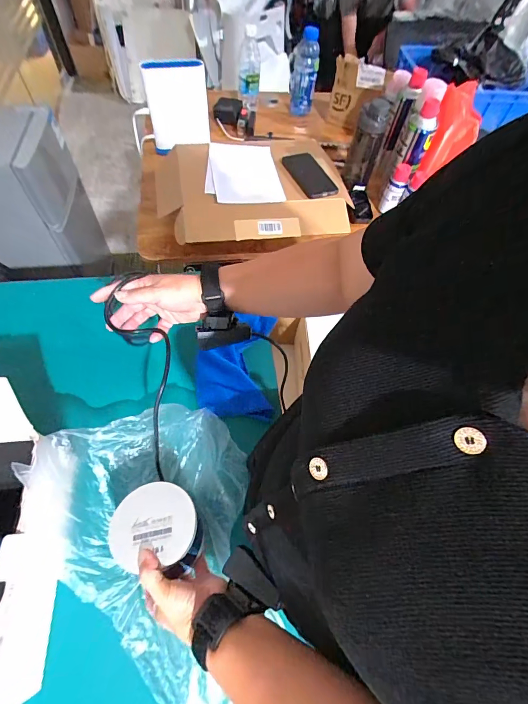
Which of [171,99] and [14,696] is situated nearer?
[14,696]

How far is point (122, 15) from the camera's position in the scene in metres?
1.555

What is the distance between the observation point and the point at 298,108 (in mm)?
1087

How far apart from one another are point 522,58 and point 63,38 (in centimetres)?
202.9

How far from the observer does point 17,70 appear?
167.7 cm

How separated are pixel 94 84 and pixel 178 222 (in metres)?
1.816

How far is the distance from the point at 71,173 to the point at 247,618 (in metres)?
1.309

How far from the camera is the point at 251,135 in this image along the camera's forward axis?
3.265 ft

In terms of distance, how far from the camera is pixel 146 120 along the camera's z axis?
92.3 cm

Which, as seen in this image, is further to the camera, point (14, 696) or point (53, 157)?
point (53, 157)

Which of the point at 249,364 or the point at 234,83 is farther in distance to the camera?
the point at 234,83

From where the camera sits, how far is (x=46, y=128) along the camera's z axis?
1.021m

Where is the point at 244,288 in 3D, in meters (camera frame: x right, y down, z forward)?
(-0.024, -0.080, 0.436)

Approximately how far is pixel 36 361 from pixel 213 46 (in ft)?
5.569

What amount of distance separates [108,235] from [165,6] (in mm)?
986

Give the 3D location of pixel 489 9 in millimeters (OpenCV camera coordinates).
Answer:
(1235, -1876, 1911)

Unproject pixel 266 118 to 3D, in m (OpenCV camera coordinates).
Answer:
(0.006, -0.718, 1.075)

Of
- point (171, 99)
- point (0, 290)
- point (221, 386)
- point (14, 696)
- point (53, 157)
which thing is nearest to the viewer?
point (14, 696)

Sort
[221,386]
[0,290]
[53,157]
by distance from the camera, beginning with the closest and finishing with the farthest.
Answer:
1. [221,386]
2. [0,290]
3. [53,157]

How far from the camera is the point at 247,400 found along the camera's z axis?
0.584 metres

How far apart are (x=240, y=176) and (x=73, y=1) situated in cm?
175.1

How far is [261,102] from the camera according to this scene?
1.093 meters

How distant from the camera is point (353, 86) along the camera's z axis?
1019mm
